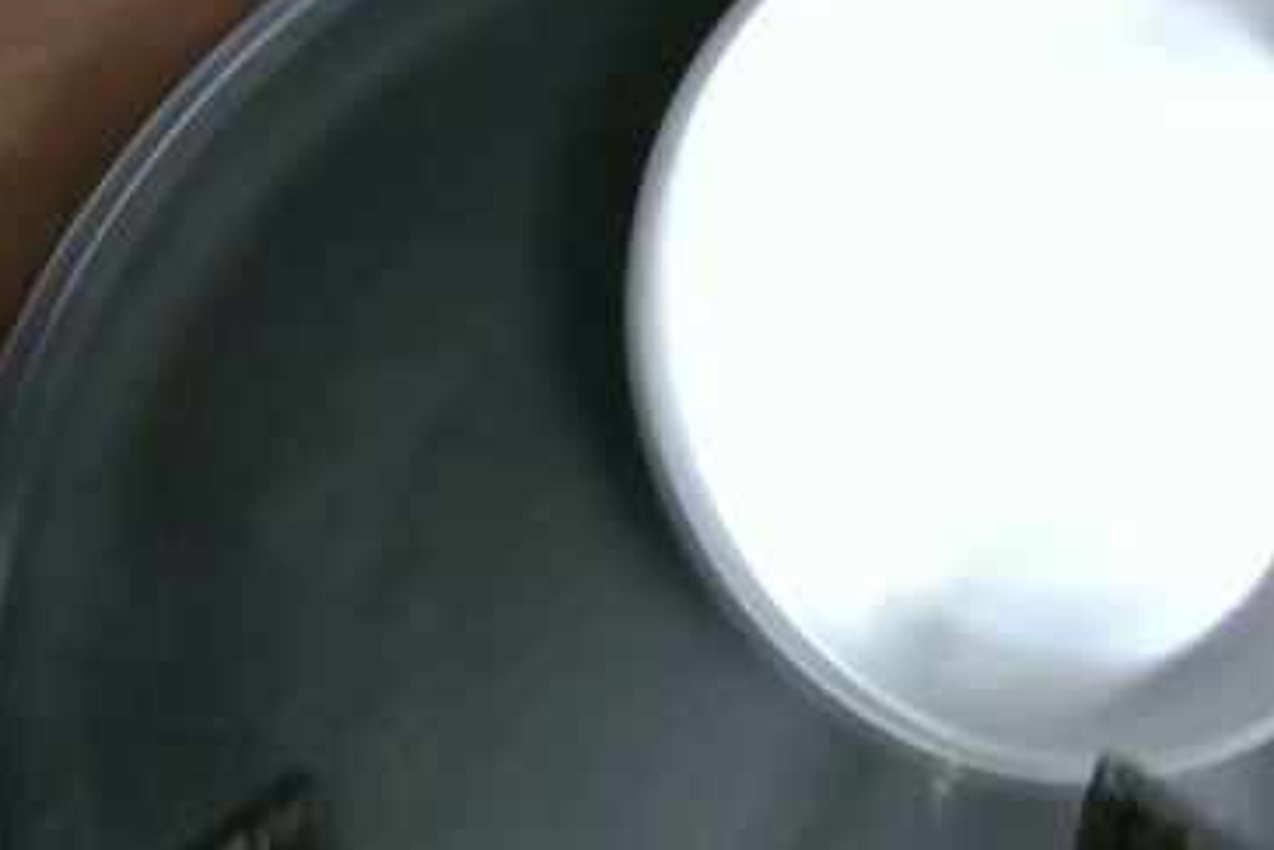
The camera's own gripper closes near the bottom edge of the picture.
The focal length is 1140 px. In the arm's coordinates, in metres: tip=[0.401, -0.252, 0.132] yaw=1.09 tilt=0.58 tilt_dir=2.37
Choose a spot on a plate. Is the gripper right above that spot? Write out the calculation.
Plate: pixel (1069, 320)
Going straight down, the gripper lands at: (589, 654)
Offset right in the image ≈ 0.105 m
Offset up in the image ≈ 0.074 m
Image right, in the arm's axes = (cos(yaw), sin(yaw)) = (cos(1.09), sin(1.09)) = (0.462, 0.887)
Image up, in the arm's axes = (-sin(yaw), cos(yaw)) = (-0.887, 0.462)
Move = offset right × image right + offset up × image up = 0.105 × (0.462, 0.887) + 0.074 × (-0.887, 0.462) = (-0.017, 0.127) m
New position = tip + move = (0.401, -0.252) + (-0.017, 0.127) = (0.384, -0.125) m
Distance to move = √((-0.017)² + 0.127²) = 0.128 m
Lined up (within 0.02 m)? 0.128 ≥ 0.02, so no
